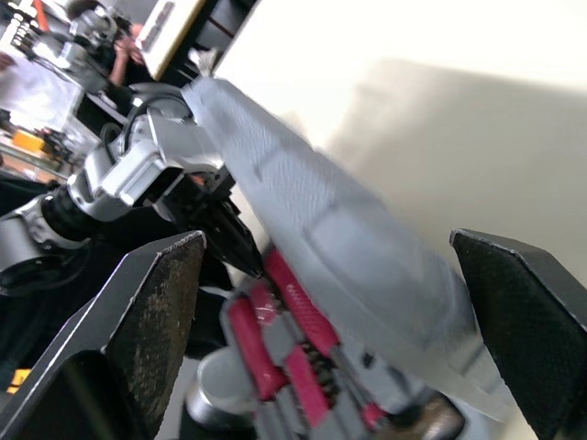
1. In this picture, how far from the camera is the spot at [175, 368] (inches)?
3.0
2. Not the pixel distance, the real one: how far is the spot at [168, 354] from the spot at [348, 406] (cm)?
14.3
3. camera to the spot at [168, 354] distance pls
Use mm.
73
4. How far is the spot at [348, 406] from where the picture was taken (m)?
0.186
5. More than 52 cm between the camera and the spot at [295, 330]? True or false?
false
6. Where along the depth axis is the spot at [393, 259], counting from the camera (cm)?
8.7
